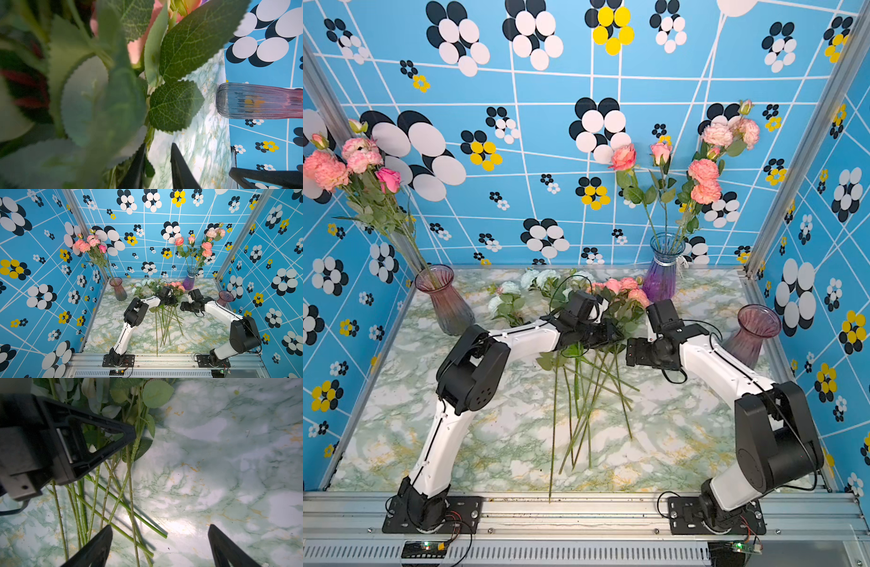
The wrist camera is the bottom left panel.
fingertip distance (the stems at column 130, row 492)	3.9 inches
